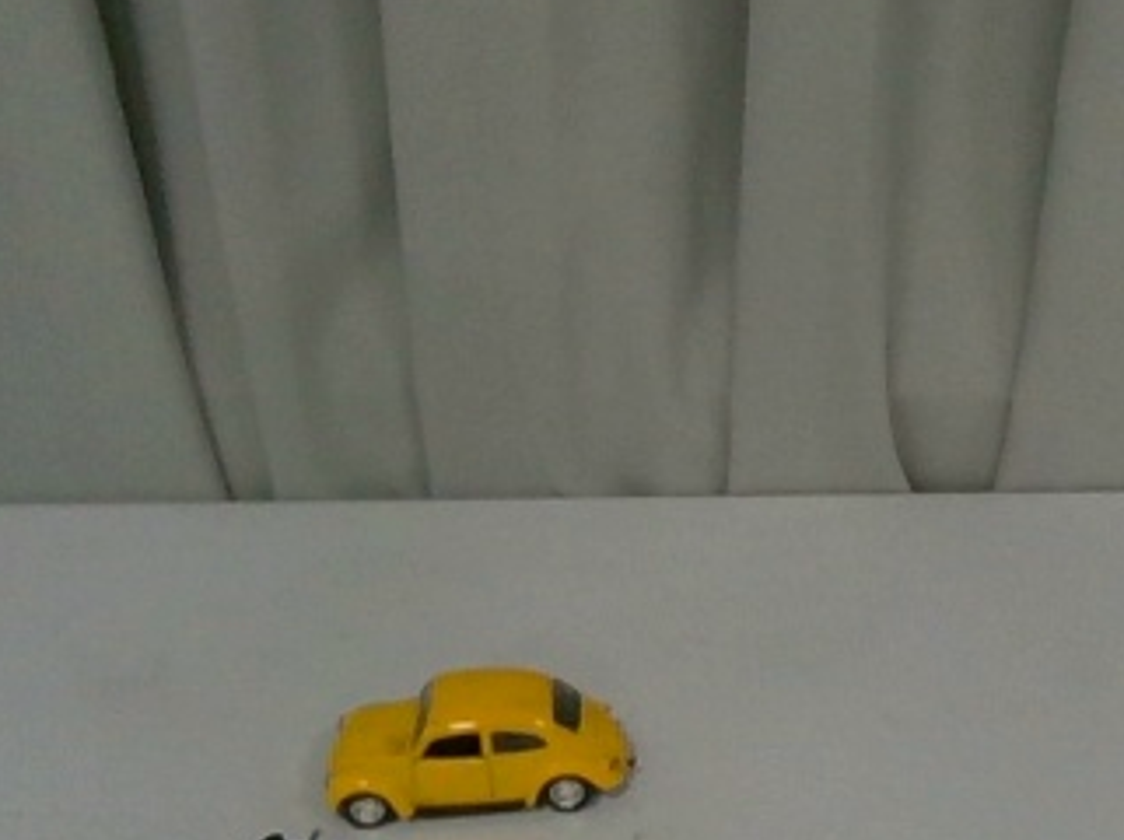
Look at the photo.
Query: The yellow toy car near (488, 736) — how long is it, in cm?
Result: 9.6 cm
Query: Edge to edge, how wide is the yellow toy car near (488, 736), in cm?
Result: 4.7 cm
